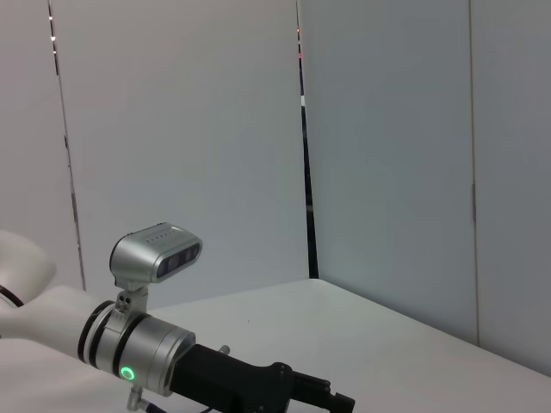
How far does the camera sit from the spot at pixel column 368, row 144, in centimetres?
The camera is 80.4 centimetres from the spot at pixel column 368, row 144.
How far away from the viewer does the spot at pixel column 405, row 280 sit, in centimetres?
77.1 centimetres or so.
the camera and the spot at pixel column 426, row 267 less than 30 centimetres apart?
No.
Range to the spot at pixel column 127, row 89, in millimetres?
Estimated at 812 millimetres.
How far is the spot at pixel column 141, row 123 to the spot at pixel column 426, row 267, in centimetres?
roughly 48.5 centimetres
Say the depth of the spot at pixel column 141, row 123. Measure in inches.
Maybe 32.6 inches.
